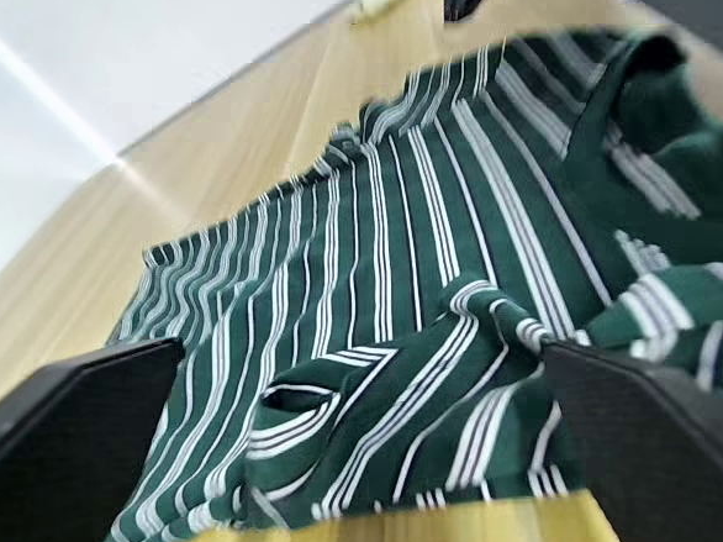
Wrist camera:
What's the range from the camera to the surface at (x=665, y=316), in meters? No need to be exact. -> The camera is 0.12m from the surface at (x=665, y=316).
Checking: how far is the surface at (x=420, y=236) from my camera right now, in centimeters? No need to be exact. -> The camera is 21cm from the surface at (x=420, y=236).
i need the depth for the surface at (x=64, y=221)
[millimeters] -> Roughly 667mm.
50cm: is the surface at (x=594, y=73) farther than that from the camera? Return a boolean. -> False
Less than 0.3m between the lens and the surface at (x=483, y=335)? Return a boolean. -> True
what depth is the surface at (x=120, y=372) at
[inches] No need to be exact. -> Close to 3in.
